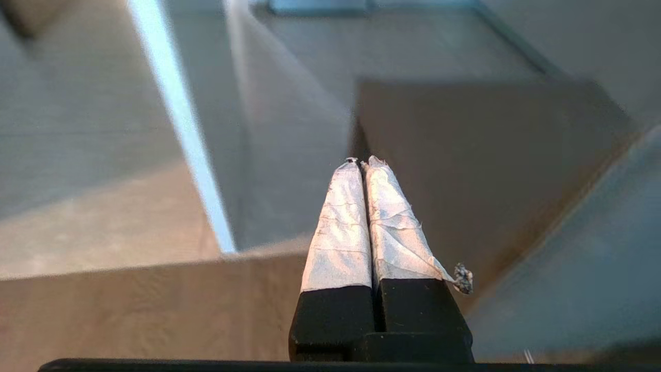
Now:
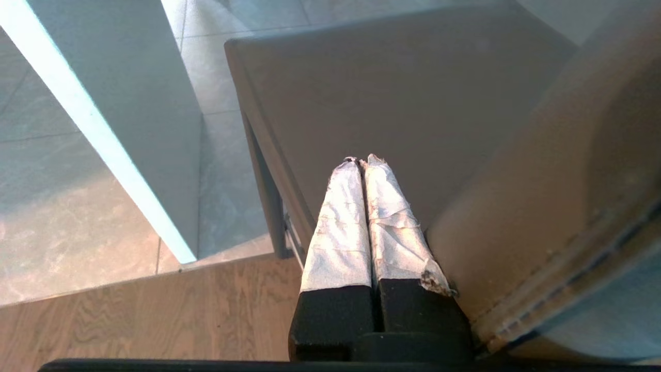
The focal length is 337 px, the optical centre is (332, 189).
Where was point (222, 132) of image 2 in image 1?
[264, 144]
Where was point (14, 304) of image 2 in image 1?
[79, 272]
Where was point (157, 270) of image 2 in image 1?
[201, 258]
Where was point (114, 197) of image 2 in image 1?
[167, 191]
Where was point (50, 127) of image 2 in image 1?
[114, 123]
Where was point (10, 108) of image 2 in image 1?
[80, 103]
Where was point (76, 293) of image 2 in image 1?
[131, 269]
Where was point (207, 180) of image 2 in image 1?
[249, 185]
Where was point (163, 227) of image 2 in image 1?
[217, 220]
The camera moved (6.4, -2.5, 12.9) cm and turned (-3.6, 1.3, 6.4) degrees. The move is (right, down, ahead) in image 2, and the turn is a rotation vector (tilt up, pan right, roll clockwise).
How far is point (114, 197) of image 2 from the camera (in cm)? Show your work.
Match in image 1: (167, 191)
Lens distortion: small
Without the rotation = (167, 191) rotated by (3.6, -1.3, -6.4) degrees = (158, 189)
Disparity in x = 158 − 114 = 44 px
Pixels from centre = 158 − 332 = -174 px
Depth = (focal length × move right − pixels from centre × move ahead) ÷ disparity = (337 × 6.4 − (-174) × 12.9) ÷ 44 = (2156.8 − (-2244.6)) ÷ 44 = 4401.4 ÷ 44 = 100.0 cm
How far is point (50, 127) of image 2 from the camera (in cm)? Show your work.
Match in image 1: (114, 123)
Lens distortion: small
Without the rotation = (114, 123) rotated by (3.6, -1.3, -6.4) degrees = (93, 126)
Disparity in x = 93 − 50 = 43 px
Pixels from centre = 93 − 332 = -239 px
Depth = (focal length × move right − pixels from centre × move ahead) ÷ disparity = (337 × 6.4 − (-239) × 12.9) ÷ 43 = (2156.8 − (-3083.1)) ÷ 43 = 5239.9 ÷ 43 = 121.9 cm
